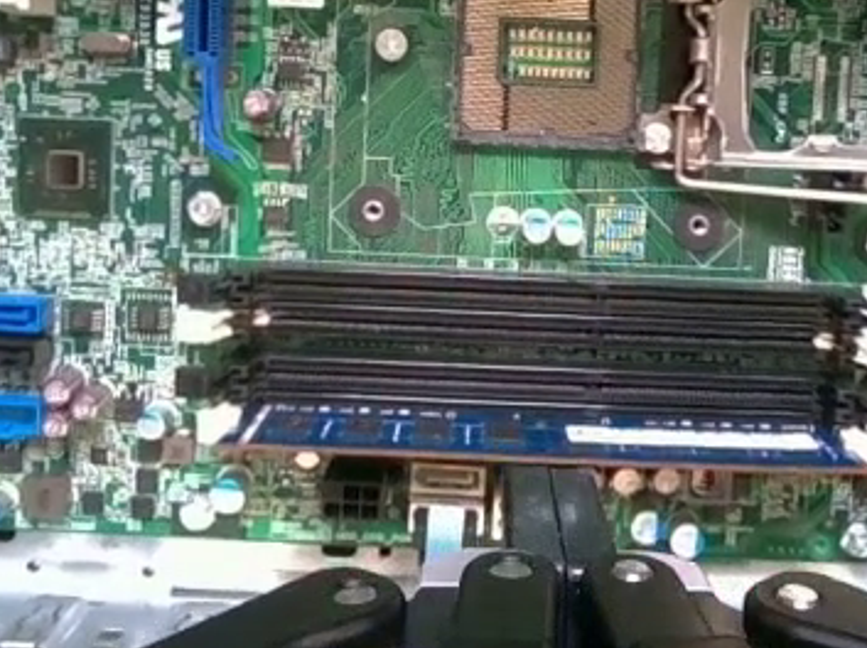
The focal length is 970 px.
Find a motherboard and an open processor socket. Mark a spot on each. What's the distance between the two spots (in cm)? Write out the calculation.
Motherboard: at (408, 165), depth ≈ 22.5 cm
Open processor socket: at (553, 52), depth ≈ 22.2 cm
Difference in the image plane ≈ 4.2 cm
Depth difference = 22.5 - 22.2 = 0.3 cm
Straight-line distance = √(difference in the image plane² + depth difference²) = √(4.2² + 0.3²) = 4.2 cm
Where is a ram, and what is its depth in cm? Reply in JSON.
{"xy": [553, 438], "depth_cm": 20.7}
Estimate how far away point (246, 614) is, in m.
0.10
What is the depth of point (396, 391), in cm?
22.2
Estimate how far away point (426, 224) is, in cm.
22.6
